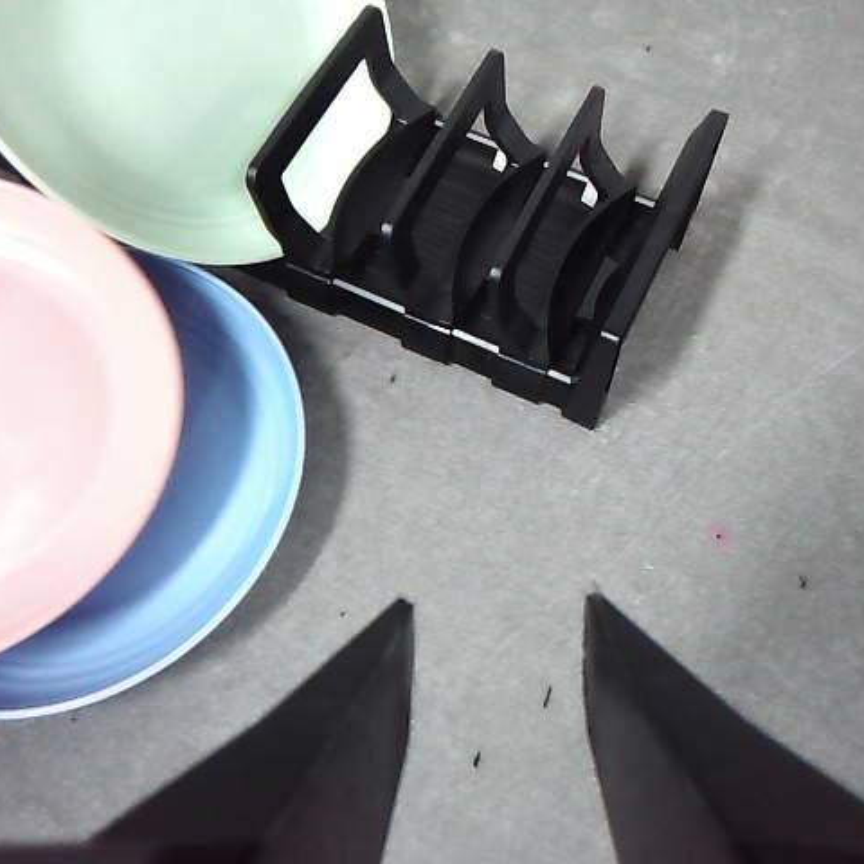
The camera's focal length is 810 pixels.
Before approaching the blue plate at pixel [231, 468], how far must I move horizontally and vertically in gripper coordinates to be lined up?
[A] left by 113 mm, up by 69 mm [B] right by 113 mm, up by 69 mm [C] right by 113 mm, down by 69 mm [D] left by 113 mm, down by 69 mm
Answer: [D] left by 113 mm, down by 69 mm
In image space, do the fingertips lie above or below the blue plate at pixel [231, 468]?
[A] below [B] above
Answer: [A] below
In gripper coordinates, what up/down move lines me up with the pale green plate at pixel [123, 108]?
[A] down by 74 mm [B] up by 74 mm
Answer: [B] up by 74 mm
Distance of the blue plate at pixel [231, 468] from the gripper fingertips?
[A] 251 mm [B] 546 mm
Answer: [A] 251 mm
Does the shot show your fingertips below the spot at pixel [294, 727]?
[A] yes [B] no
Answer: [B] no
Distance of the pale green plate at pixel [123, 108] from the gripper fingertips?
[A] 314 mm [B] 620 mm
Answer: [A] 314 mm
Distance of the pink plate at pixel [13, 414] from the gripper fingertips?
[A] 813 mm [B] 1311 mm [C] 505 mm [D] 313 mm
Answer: [D] 313 mm
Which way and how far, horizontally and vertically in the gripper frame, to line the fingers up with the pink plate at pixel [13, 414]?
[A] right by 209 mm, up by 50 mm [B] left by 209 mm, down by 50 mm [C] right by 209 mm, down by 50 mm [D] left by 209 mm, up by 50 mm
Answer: [B] left by 209 mm, down by 50 mm
